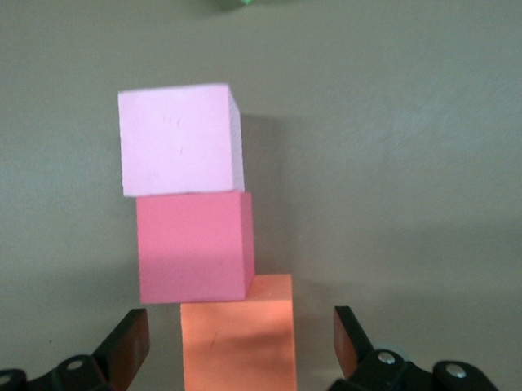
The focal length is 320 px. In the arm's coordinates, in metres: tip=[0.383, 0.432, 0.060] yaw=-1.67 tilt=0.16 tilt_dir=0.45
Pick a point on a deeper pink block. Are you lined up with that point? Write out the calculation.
Deeper pink block: at (194, 236)
Spot straight below the gripper: (244, 306)
Offset right in the picture ≈ -0.027 m
Offset up in the picture ≈ 0.038 m
Picture right, in the arm's axes = (cos(yaw), sin(yaw)) = (cos(-1.67), sin(-1.67)) = (-0.099, -0.995)
Picture up, in the arm's axes = (-sin(yaw), cos(yaw)) = (0.995, -0.099)
Move = offset right · picture right + offset up · picture up = -0.027 · (-0.099, -0.995) + 0.038 · (0.995, -0.099) = (0.040, 0.023) m
Target = tip + move = (0.383, 0.432) + (0.040, 0.023) = (0.423, 0.455) m
Length of the move = √(0.040² + 0.023²) = 0.046 m
Lined up (within 0.02 m)? 0.046 ≥ 0.02, so no
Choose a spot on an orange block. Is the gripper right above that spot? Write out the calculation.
Orange block: at (238, 342)
Spot straight below the gripper: (244, 306)
Offset right in the picture ≈ -0.003 m
Offset up in the picture ≈ -0.020 m
Picture right, in the arm's axes = (cos(yaw), sin(yaw)) = (cos(-1.67), sin(-1.67)) = (-0.099, -0.995)
Picture up, in the arm's axes = (-sin(yaw), cos(yaw)) = (0.995, -0.099)
Move = offset right · picture right + offset up · picture up = -0.003 · (-0.099, -0.995) + (-0.020) · (0.995, -0.099) = (-0.020, 0.005) m
Target = tip + move = (0.383, 0.432) + (-0.020, 0.005) = (0.363, 0.437) m
Length of the move = √((-0.020)² + 0.005²) = 0.021 m
Lined up (within 0.02 m)? 0.021 ≥ 0.02, so no
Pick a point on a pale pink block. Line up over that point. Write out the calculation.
Pale pink block: at (180, 132)
Spot straight below the gripper: (244, 306)
Offset right in the picture ≈ -0.034 m
Offset up in the picture ≈ 0.095 m
Picture right, in the arm's axes = (cos(yaw), sin(yaw)) = (cos(-1.67), sin(-1.67)) = (-0.099, -0.995)
Picture up, in the arm's axes = (-sin(yaw), cos(yaw)) = (0.995, -0.099)
Move = offset right · picture right + offset up · picture up = -0.034 · (-0.099, -0.995) + 0.095 · (0.995, -0.099) = (0.098, 0.024) m
Target = tip + move = (0.383, 0.432) + (0.098, 0.024) = (0.481, 0.456) m
Length of the move = √(0.098² + 0.024²) = 0.101 m
Lined up already (within 0.02 m)? 0.101 ≥ 0.02, so no
